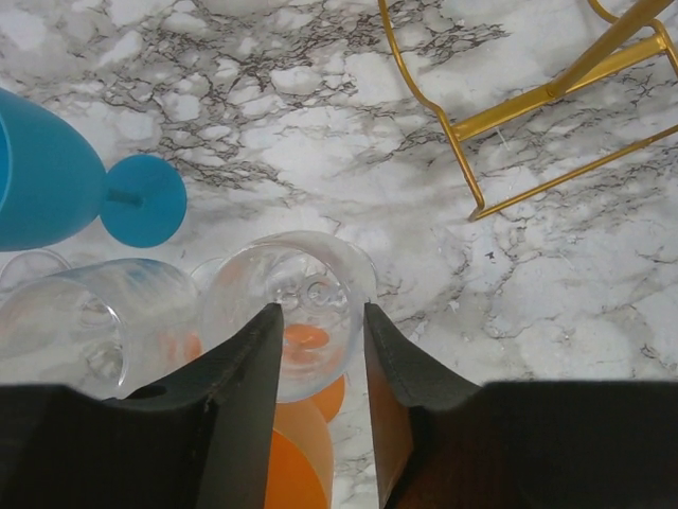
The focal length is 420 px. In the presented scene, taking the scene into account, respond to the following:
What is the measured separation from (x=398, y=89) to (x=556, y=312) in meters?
0.208

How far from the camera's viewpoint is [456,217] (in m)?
0.317

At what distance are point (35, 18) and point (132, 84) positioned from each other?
0.328ft

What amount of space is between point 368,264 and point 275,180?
9.8 cm

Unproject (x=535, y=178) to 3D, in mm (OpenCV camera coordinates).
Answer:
(146, -61, 313)

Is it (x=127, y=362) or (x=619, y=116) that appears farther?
(x=619, y=116)

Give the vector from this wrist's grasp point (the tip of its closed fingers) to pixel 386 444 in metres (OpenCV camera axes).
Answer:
(0.015, 0.018, -0.067)

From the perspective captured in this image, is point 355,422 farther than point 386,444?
Yes

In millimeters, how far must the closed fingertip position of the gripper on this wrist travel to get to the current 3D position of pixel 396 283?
179

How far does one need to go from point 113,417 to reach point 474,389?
0.057 metres

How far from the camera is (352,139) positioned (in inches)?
12.68

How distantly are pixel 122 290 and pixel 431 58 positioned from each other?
27.4cm

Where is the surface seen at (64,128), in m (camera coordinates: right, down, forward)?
(-0.142, -0.066, 0.209)

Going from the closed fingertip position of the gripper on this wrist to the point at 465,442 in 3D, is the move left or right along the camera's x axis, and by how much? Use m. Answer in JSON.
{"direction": "right", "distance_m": 0.019}

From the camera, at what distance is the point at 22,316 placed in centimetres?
15.6

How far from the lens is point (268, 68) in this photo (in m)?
0.326

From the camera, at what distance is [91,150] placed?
0.761 ft

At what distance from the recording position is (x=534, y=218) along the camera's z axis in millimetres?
313

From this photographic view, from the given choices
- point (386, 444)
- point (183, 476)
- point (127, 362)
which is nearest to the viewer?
point (183, 476)

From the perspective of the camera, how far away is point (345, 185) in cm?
32.3

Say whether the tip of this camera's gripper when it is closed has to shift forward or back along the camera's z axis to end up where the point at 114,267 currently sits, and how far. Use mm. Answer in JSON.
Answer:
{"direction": "forward", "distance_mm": 30}

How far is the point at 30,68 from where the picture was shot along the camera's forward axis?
0.340m

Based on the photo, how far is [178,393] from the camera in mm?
72

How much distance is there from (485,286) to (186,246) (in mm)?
237

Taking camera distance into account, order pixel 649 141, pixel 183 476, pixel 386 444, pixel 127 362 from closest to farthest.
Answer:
1. pixel 183 476
2. pixel 386 444
3. pixel 127 362
4. pixel 649 141

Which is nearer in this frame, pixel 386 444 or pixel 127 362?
pixel 386 444

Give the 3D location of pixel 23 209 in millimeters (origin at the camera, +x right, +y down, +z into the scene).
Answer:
(-139, -22, 179)
